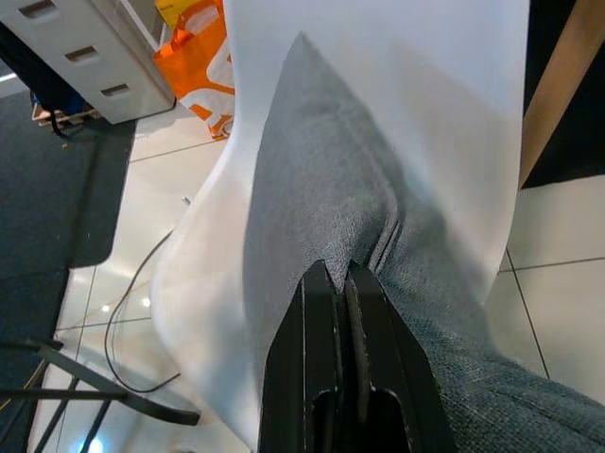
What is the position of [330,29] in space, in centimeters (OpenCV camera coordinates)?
(2.6, -18.8, 37.3)

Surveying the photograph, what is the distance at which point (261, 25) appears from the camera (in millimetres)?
416

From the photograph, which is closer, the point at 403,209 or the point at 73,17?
the point at 403,209

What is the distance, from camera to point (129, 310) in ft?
3.356

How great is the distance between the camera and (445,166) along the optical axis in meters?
0.367

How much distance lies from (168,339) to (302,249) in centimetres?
46.9

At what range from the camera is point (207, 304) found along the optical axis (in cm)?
54.4

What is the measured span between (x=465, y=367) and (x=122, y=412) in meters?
1.003

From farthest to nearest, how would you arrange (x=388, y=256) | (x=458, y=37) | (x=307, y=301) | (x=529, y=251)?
(x=529, y=251), (x=458, y=37), (x=388, y=256), (x=307, y=301)

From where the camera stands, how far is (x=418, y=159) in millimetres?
373

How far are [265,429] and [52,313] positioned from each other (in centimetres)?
124.2

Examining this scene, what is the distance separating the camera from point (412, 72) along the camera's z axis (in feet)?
1.151

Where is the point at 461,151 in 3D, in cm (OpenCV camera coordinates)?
(14.9, -6.7, 36.2)

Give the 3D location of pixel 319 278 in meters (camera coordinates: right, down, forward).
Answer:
(0.004, 0.014, 0.094)

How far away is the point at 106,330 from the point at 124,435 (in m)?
0.267

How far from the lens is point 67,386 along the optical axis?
950 mm

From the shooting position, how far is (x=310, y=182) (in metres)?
0.177

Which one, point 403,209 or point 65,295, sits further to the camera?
point 65,295

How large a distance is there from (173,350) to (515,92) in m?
0.503

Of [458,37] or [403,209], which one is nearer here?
[403,209]

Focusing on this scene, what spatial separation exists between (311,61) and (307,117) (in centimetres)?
9.8

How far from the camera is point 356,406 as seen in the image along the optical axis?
2.77 inches

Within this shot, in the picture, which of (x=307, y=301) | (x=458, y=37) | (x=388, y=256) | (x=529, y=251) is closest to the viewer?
(x=307, y=301)
